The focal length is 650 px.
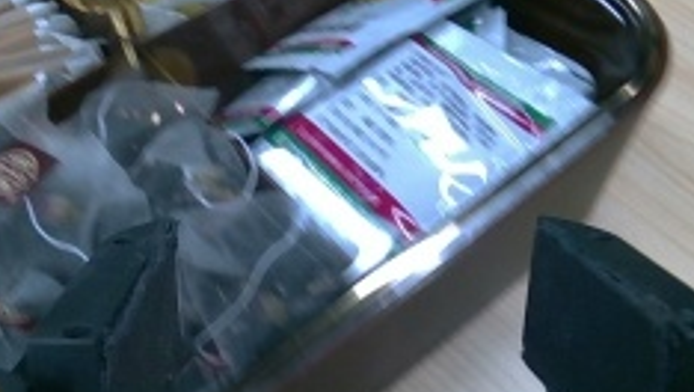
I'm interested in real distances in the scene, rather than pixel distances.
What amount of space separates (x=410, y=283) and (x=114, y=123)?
0.326 ft

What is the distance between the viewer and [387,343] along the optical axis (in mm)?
163

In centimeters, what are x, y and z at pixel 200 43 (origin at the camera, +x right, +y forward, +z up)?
(-5.2, 22.6, 5.4)

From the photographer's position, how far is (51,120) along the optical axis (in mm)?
187

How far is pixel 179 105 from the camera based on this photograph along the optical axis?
0.19 meters

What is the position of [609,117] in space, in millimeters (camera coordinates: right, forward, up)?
(70, 178, 21)

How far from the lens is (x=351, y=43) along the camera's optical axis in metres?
0.21

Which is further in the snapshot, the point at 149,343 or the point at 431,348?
the point at 431,348

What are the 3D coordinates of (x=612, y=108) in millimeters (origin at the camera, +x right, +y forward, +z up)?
(71, 180, 23)

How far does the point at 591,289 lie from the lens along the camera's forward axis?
86mm

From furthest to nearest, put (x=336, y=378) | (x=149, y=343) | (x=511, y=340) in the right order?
1. (x=511, y=340)
2. (x=336, y=378)
3. (x=149, y=343)

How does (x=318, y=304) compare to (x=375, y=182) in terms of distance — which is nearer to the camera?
(x=318, y=304)

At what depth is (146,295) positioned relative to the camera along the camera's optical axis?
80 millimetres

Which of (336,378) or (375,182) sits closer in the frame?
(336,378)

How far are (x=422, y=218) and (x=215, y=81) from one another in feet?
0.35

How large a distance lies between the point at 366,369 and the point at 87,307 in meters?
0.10

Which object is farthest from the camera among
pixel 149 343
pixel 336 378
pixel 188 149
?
pixel 188 149

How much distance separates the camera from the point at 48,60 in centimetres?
20.6

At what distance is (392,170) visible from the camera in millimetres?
184

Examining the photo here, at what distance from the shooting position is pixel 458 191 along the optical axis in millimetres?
179

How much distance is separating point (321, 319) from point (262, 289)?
2.3 centimetres

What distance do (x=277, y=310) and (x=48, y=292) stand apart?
0.186 feet
